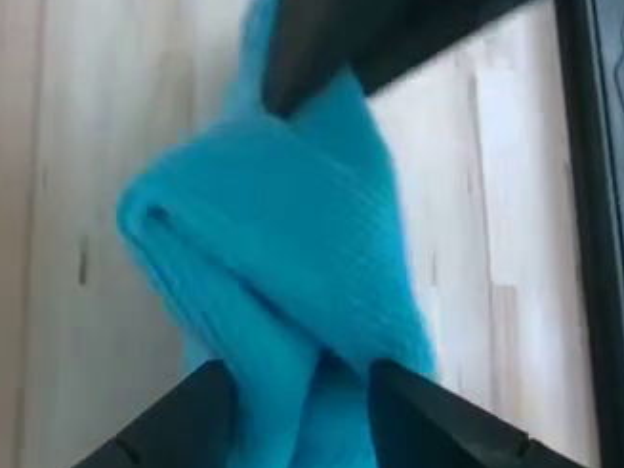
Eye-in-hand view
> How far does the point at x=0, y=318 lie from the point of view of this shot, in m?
Somewhere near 0.16 m.
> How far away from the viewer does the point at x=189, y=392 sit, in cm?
Around 9 cm.
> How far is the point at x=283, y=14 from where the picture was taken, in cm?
11 cm, roughly.
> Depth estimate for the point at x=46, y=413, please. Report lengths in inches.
The camera is 6 in from the point at x=46, y=413.
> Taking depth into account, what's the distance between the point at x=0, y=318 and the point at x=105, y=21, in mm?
Somewhere around 103 mm.
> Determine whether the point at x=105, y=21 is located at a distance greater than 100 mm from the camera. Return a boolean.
True
